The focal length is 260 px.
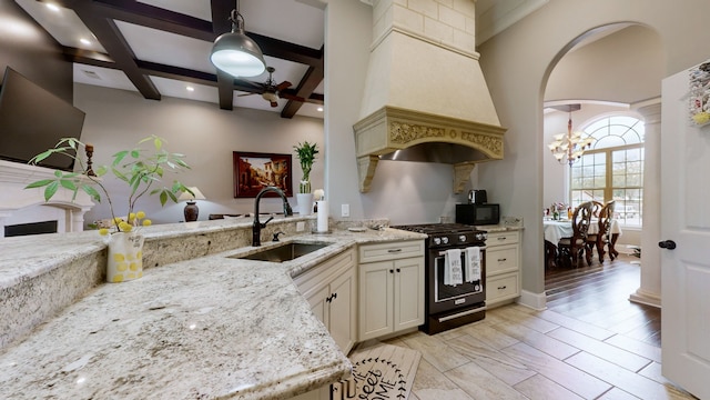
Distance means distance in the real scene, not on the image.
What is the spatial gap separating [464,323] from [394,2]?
3.26 metres

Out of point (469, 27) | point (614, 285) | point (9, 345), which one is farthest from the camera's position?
point (614, 285)

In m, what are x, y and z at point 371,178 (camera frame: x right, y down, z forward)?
(0.17, -0.23, 2.75)

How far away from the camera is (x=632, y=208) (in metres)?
5.69

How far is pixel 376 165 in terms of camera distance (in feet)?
8.91

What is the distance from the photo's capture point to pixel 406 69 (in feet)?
8.29

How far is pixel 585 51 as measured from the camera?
145 inches

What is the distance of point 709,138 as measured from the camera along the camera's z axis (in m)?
1.55

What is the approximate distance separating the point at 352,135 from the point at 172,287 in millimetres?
2142

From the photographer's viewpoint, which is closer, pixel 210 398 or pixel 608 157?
pixel 210 398

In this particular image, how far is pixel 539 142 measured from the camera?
2.94 m

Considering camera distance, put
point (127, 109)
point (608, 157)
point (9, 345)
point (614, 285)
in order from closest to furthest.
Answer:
point (9, 345)
point (614, 285)
point (127, 109)
point (608, 157)

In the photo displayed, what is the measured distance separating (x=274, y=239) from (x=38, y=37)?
4046mm

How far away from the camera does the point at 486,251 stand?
2783 mm

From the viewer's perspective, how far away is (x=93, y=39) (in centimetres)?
344

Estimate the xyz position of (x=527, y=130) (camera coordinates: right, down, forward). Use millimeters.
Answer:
(2021, -812, 3006)

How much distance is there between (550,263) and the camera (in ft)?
15.1

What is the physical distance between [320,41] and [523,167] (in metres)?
3.11

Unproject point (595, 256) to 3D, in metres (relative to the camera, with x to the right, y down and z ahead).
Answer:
(5.05, 1.18, 5.39)

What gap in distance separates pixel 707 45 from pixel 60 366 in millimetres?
3599

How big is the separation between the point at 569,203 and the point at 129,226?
8580 mm

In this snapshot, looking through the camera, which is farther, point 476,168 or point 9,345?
point 476,168

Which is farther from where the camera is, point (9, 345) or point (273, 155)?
point (273, 155)
